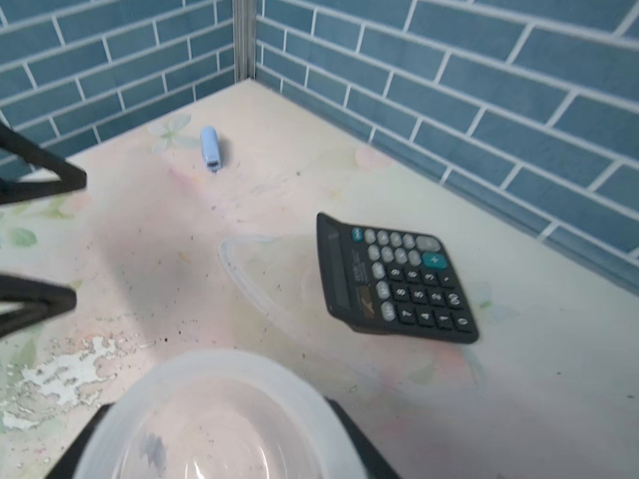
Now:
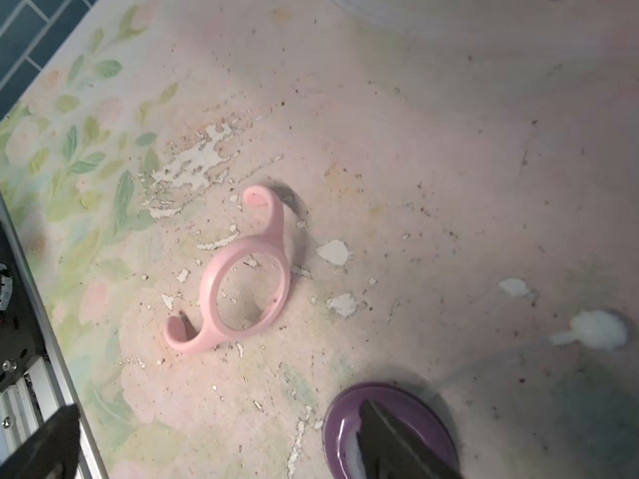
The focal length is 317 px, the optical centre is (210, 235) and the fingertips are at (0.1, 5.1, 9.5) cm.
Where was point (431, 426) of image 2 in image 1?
out of view
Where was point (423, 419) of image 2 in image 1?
out of view
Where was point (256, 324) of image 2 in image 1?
out of view
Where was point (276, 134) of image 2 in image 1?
[153, 369]
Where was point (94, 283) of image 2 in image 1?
out of view
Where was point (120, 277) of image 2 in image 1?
out of view
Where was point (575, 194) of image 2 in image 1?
out of view
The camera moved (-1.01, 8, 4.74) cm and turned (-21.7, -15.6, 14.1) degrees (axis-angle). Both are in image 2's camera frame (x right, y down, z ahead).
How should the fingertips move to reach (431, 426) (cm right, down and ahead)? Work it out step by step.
In image 1: out of view, so can't triangulate
Estimated depth ~ 16.9 cm
Right of the camera ~ 11.8 cm
Down from the camera ~ 9.5 cm
Offset = (right, down, depth) - fingertips = (11.8, 9.5, 16.9) - (0.1, 5.1, 9.5) = (11.7, 4.4, 7.4) cm
Is that point where the fingertips would close? no
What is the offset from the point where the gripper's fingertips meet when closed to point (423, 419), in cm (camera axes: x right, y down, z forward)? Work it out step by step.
In image 1: out of view, so can't triangulate
Estimated depth ~ 17.1 cm
Right of the camera ~ 11.5 cm
Down from the camera ~ 9.2 cm
Offset = (right, down, depth) - fingertips = (11.5, 9.2, 17.1) - (0.1, 5.1, 9.5) = (11.4, 4.1, 7.6) cm
Is that point where the fingertips would close? no
